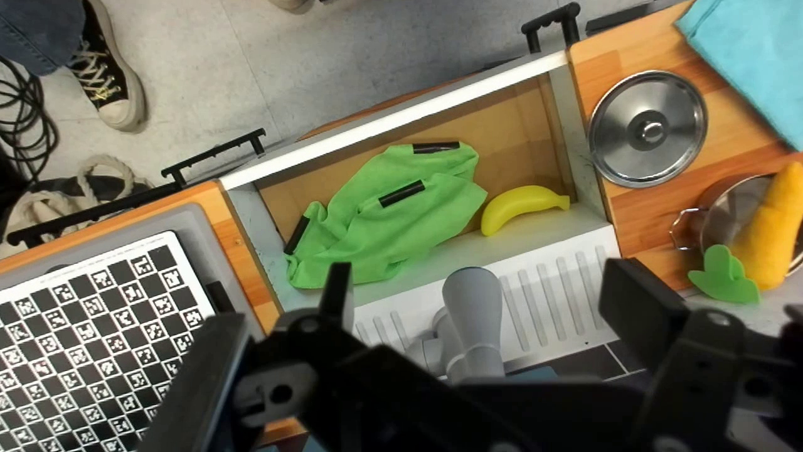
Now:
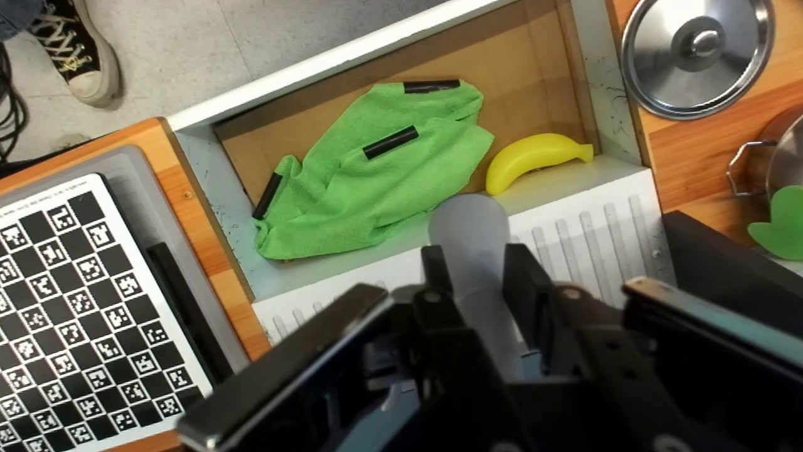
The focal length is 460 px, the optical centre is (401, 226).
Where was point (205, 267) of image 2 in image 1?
[250, 299]
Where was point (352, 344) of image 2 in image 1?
on the gripper
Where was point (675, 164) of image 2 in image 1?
[632, 221]
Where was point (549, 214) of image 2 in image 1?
[531, 259]
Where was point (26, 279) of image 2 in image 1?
[110, 312]
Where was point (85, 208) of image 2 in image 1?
[161, 258]
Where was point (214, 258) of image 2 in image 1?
[258, 292]
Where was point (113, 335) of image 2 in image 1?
[179, 357]
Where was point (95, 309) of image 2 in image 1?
[166, 336]
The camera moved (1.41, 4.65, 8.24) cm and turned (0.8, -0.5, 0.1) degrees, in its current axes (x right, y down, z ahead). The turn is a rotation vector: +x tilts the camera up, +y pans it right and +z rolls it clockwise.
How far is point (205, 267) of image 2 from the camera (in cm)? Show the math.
In image 1: (250, 299)
Lens distortion: small
Corrected for the turn = (250, 299) rotated by (-0.8, 0.5, -0.1) degrees = (254, 306)
Disparity in x = 254 - 205 = 49 px
Pixels from centre = 254 - 401 = -147 px
Depth = (focal length * move right - pixels from centre * move ahead) / disparity = (460 * 1.41 - (-147) * 8.24) / 49 = (648.6 - (-1211.28)) / 49 = 1859.88 / 49 = 38.0 cm
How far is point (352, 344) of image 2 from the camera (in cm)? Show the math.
In image 1: it moves with the camera, so can't triangulate
Depth ~ 10.1 cm
